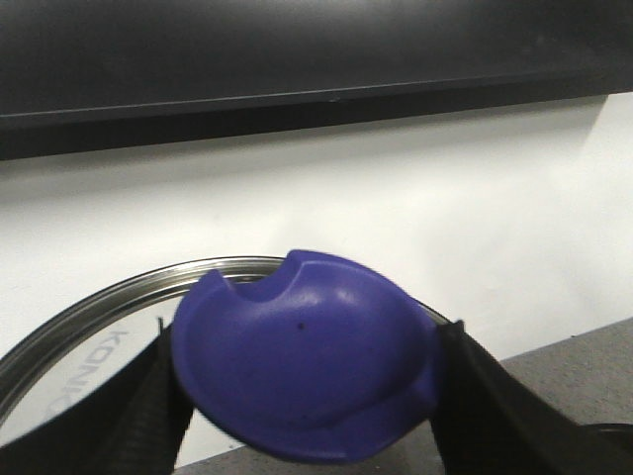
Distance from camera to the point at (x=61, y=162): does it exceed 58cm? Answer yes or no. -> no
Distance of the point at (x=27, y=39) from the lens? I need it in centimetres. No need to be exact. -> 23cm
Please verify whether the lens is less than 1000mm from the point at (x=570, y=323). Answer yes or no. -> yes
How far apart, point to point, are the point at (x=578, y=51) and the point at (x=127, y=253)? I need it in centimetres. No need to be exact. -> 34cm
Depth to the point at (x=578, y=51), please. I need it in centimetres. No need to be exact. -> 35cm
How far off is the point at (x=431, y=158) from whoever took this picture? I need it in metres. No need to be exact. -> 0.41m
